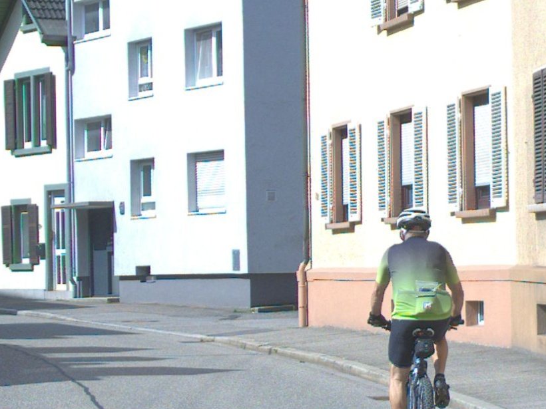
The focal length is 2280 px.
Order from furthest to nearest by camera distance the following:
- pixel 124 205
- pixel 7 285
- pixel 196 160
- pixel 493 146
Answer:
pixel 7 285 → pixel 124 205 → pixel 196 160 → pixel 493 146

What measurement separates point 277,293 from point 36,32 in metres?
14.2

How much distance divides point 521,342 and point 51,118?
33.3 meters

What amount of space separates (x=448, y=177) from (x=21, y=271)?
3124 centimetres

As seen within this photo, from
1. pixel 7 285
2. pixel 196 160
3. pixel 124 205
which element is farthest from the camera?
pixel 7 285

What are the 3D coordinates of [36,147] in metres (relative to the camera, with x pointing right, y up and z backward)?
(-6.22, 1.49, -60.61)

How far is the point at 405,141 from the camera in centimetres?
3363

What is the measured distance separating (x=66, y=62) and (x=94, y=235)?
477 cm

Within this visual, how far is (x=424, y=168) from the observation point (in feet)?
110

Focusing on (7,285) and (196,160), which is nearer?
(196,160)

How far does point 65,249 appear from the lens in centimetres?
5899

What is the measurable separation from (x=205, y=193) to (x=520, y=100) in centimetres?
2406

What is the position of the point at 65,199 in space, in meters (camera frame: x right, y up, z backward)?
(-5.34, 0.13, -59.11)

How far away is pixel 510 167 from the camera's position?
28.8 metres

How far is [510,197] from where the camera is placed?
28.7 meters

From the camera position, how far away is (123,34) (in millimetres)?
56302

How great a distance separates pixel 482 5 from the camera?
98.8 ft

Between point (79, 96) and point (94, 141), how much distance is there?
1.60m

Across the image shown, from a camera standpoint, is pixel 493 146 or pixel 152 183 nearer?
pixel 493 146

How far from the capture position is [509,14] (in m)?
29.0

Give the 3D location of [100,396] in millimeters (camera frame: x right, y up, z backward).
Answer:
(-1769, -1950, -23431)

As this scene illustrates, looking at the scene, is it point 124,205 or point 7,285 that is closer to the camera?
point 124,205

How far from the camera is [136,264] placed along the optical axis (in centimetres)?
5520
